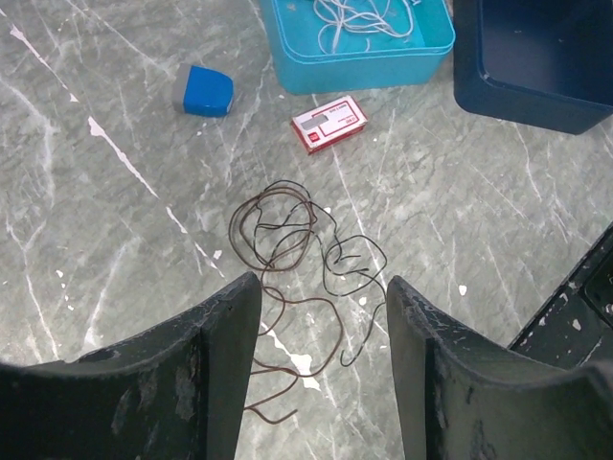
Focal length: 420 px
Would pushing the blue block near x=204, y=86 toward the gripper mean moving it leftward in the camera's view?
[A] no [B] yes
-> [A]
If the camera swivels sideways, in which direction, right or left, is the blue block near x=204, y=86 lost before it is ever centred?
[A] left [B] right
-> [B]
